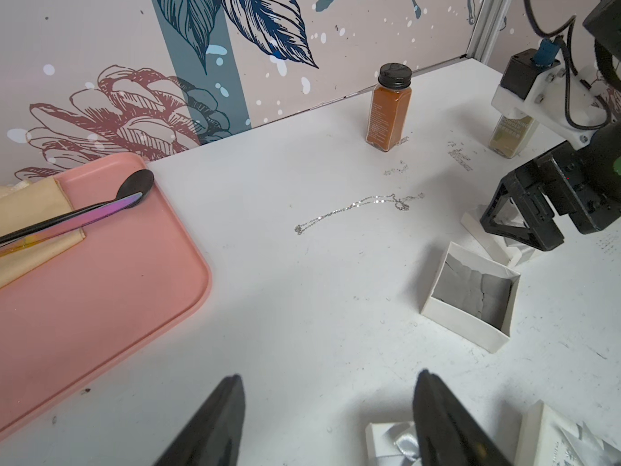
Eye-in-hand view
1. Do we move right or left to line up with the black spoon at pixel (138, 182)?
left
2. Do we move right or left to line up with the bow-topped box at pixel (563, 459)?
right
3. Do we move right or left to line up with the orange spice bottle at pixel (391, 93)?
right
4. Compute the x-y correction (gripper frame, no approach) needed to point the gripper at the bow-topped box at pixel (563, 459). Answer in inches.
right 6.1 in and down 5.5 in
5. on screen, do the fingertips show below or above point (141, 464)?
above
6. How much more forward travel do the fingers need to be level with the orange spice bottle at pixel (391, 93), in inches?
14.2 in
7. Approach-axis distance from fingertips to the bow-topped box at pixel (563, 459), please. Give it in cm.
4.9 cm
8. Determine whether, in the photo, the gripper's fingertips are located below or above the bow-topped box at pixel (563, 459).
above
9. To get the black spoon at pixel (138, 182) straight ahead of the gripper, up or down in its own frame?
down
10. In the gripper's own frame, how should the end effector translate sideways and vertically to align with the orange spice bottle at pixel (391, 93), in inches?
right 3.3 in and up 1.6 in
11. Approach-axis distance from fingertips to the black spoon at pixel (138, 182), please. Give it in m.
0.292 m
